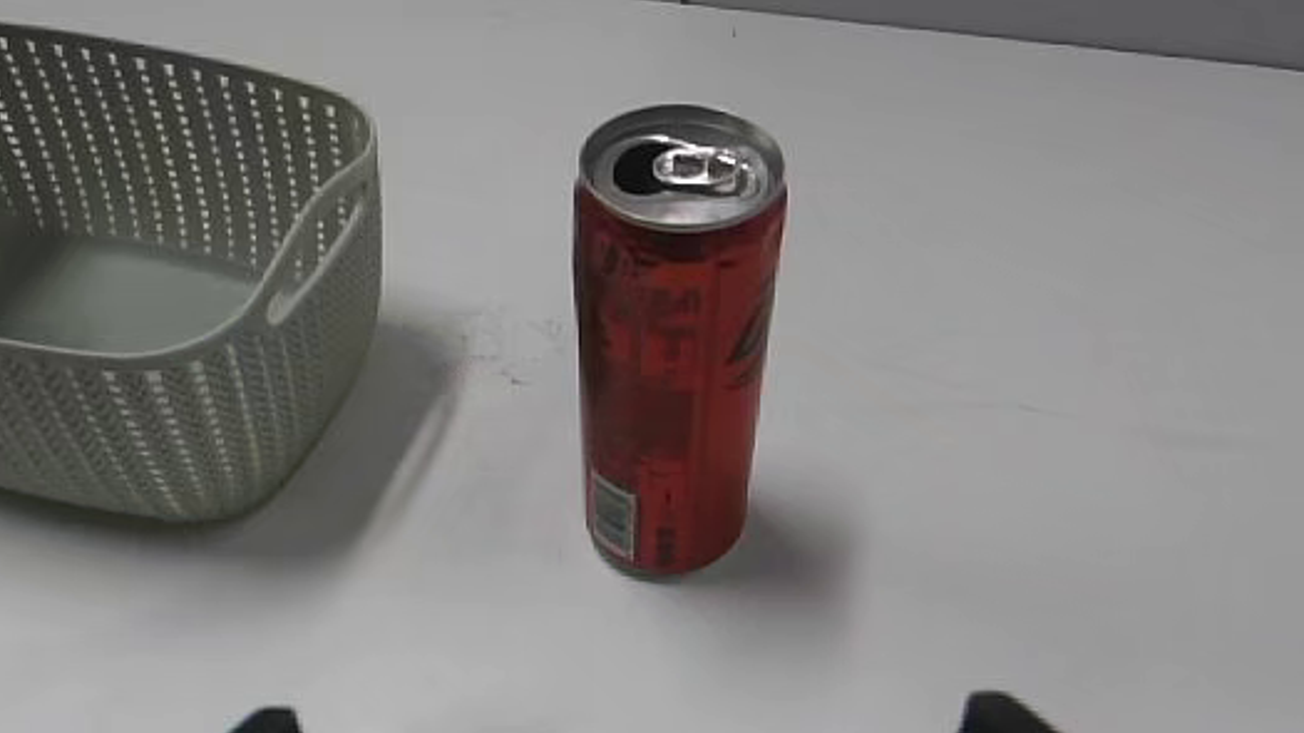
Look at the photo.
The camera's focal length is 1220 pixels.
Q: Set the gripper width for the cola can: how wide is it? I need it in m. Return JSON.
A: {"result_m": 0.051}
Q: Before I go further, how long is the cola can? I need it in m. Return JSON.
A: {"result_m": 0.143}
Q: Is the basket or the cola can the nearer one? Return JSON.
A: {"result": "cola can"}
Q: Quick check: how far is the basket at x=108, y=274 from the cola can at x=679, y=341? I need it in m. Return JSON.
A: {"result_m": 0.287}
